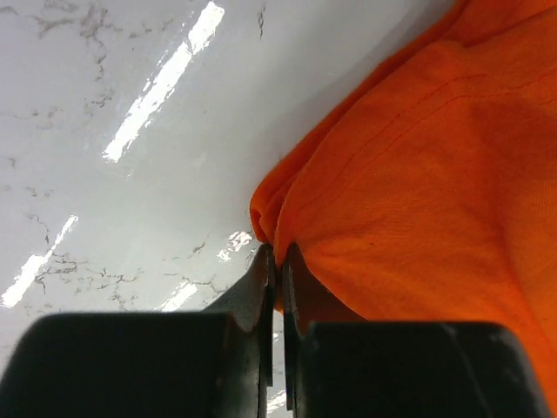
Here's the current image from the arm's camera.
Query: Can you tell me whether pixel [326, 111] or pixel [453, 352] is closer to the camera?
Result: pixel [453, 352]
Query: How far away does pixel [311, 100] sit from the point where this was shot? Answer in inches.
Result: 4.8
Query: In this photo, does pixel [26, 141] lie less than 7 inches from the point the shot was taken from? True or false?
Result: true
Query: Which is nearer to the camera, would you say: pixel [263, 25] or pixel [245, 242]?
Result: pixel [263, 25]
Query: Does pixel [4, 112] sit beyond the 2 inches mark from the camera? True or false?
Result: true
